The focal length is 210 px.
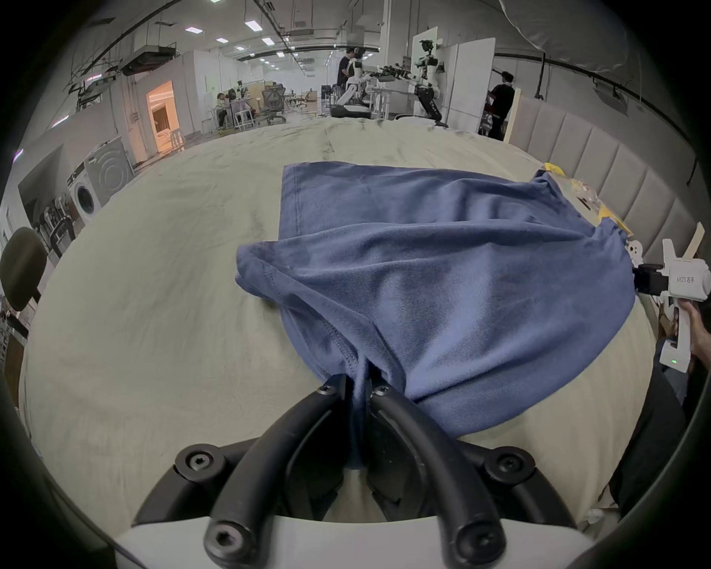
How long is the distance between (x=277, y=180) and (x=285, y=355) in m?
0.24

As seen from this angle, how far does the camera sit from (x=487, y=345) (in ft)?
0.34

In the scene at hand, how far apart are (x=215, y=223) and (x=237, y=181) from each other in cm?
11.3

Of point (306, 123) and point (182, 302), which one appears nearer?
point (182, 302)

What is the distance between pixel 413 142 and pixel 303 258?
0.49m

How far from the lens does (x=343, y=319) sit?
0.11m

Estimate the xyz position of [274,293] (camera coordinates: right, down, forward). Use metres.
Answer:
(-0.048, 0.005, 0.119)

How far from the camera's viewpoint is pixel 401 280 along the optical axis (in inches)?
5.05

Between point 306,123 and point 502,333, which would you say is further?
point 306,123

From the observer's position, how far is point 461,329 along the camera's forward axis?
11.0 centimetres

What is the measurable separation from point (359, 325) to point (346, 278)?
1.23 inches

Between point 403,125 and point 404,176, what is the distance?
644 millimetres

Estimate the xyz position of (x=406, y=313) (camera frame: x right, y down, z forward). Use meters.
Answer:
(0.029, 0.016, 0.118)

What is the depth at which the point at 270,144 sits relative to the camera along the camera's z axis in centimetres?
40.0

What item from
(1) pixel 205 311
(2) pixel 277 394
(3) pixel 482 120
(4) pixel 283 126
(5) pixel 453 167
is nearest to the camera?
(2) pixel 277 394

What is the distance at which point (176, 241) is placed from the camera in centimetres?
17.2

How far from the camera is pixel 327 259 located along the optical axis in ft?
0.47

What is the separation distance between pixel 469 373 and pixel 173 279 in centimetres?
22.9

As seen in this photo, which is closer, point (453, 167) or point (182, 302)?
point (182, 302)

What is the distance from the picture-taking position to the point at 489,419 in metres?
0.09

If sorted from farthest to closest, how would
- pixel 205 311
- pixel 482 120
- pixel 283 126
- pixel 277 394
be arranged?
pixel 482 120 → pixel 283 126 → pixel 205 311 → pixel 277 394

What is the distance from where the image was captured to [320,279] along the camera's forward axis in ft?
0.41

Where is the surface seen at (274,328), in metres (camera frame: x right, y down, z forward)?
(-0.049, 0.026, 0.119)
